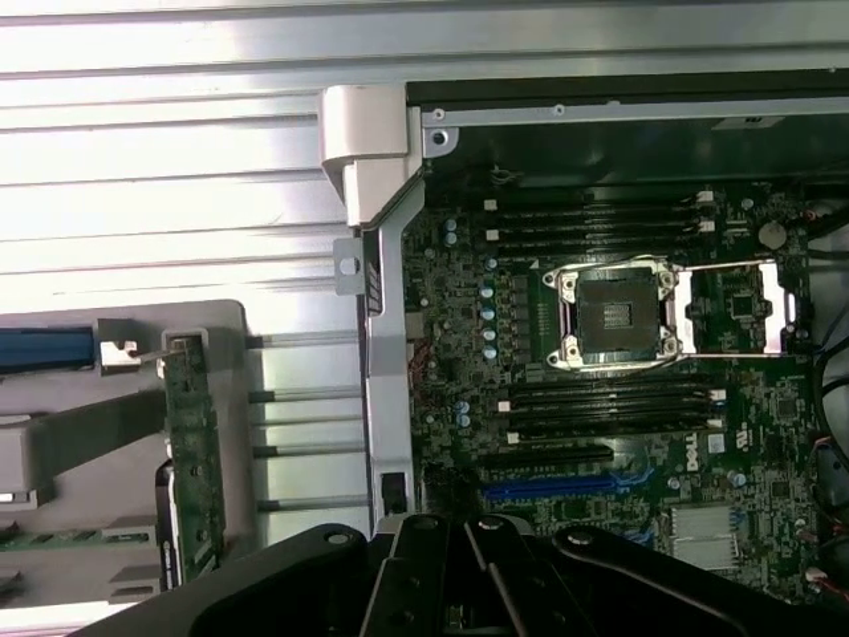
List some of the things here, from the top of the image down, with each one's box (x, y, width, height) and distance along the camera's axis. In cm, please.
- green circuit board: [403, 183, 413, 418]; 36.9 cm
- blue plastic part: [0, 328, 96, 46]; 27.2 cm
- green circuit board: [164, 334, 62, 250]; 31.6 cm
- blue plastic part: [483, 467, 171, 35]; 36.2 cm
- blue plastic part: [623, 530, 31, 17]; 35.9 cm
- green circuit board: [0, 530, 153, 22]; 35.0 cm

